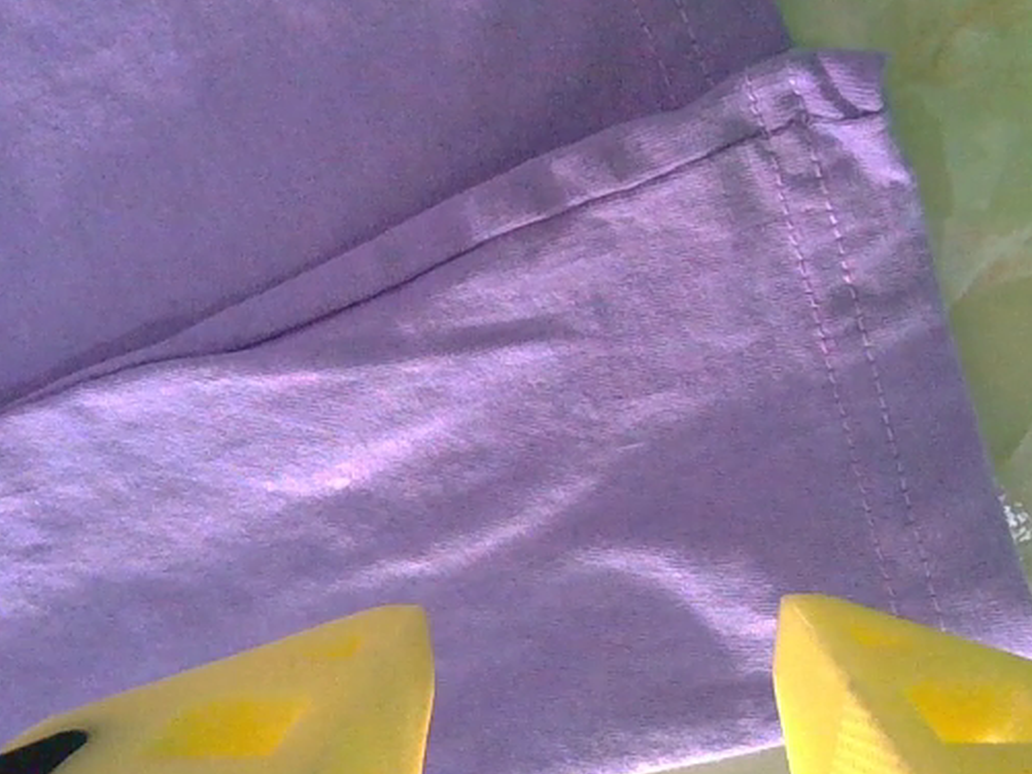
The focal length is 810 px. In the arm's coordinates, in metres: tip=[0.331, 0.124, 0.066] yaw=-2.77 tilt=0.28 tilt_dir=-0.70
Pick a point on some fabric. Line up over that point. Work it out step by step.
Fabric: at (631, 396)
Going straight down, the gripper lands at: (641, 468)
Error right in the picture ≈ -0.002 m
Error up in the picture ≈ 0.014 m
Picture right, in the arm's axes = (cos(yaw), sin(yaw)) = (cos(-2.77), sin(-2.77)) = (-0.932, -0.363)
Picture up, in the arm's axes = (-sin(yaw), cos(yaw)) = (0.363, -0.932)
Move = error right × picture right + error up × picture up = -0.002 × (-0.932, -0.363) + 0.014 × (0.363, -0.932) = (0.007, -0.012) m
Target = tip + move = (0.331, 0.124) + (0.007, -0.012) = (0.338, 0.112) m
Distance to move = √(0.007² + (-0.012)²) = 0.014 m
Lined up before moving (within 0.02 m)? 0.014 < 0.02, so yes
